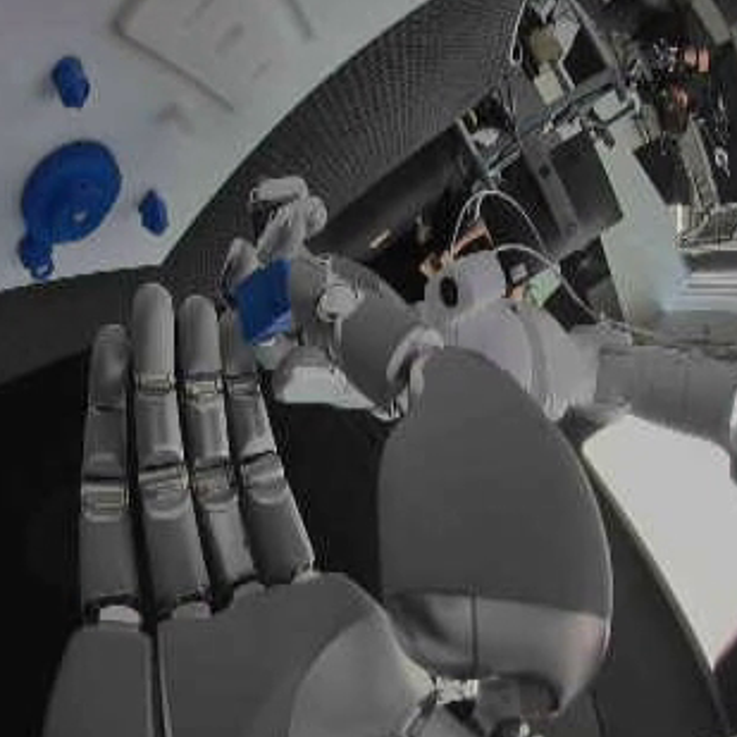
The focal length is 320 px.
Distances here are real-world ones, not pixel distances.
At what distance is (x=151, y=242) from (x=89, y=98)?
0.517 ft

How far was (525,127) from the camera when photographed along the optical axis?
87.2cm

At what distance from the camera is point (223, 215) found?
12.14 inches

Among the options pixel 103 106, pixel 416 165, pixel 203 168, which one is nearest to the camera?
pixel 103 106

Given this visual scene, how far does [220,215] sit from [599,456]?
220.4 centimetres

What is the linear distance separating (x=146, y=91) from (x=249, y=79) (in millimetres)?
67

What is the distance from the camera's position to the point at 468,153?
0.903 m

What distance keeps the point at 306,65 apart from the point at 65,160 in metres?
0.166

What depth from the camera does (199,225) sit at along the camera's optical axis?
0.941ft

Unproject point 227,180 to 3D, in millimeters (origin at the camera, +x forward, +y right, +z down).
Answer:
(260, -125, -142)

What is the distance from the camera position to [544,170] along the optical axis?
0.935 metres

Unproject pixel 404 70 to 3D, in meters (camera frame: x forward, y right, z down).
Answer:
(0.284, 0.045, -0.247)

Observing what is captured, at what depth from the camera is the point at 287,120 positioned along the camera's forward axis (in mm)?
246

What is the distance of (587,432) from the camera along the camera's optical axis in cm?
203.8

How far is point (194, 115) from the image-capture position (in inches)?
6.32

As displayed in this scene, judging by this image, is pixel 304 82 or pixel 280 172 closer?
pixel 304 82

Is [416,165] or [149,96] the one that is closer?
[149,96]

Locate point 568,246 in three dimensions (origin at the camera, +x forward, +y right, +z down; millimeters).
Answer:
(973, 690, -334)

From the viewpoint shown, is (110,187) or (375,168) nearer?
(110,187)

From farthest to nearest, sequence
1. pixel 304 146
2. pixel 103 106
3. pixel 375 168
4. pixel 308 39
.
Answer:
pixel 375 168 → pixel 304 146 → pixel 308 39 → pixel 103 106

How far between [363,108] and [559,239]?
3.077ft

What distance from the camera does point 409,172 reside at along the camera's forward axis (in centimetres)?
114.2
